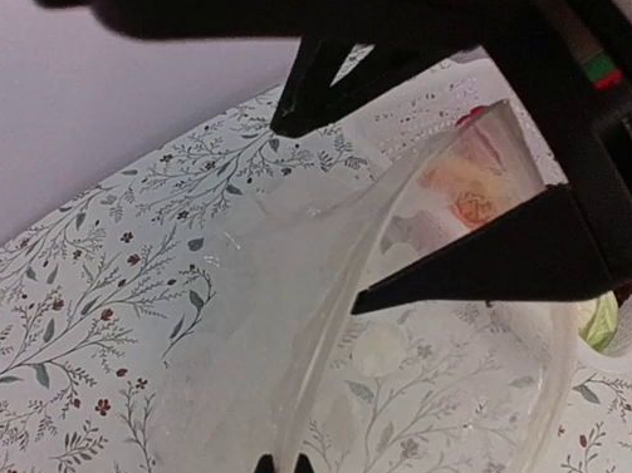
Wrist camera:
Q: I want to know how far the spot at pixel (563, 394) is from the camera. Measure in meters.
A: 0.311 metres
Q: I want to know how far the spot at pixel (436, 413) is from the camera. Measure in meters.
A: 0.324 metres
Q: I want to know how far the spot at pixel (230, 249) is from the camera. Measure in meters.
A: 0.456 metres
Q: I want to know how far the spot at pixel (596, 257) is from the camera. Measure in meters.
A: 0.063 metres
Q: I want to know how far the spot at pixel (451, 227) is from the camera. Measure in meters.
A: 0.171 metres
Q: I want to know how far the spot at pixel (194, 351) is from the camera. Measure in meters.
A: 0.379 metres
